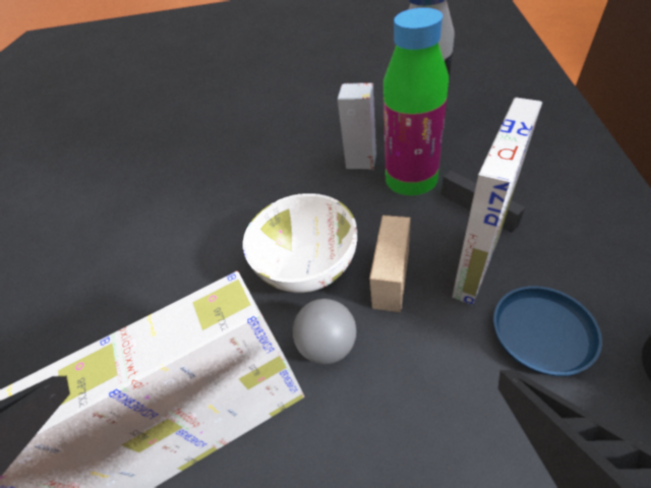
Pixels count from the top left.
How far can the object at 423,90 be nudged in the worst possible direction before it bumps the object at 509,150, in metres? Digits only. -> 0.058
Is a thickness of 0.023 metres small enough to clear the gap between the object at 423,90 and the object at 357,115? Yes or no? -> No.
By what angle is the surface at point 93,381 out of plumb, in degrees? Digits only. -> 90
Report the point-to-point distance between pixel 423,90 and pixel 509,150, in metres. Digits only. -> 0.097
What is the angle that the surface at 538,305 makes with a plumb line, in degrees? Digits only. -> 90
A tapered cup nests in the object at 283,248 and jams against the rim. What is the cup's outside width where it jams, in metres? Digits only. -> 0.077
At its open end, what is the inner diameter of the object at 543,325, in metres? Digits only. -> 0.056
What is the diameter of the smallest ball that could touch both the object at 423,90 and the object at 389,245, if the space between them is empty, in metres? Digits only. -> 0.062
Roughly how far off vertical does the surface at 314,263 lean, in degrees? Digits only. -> 90
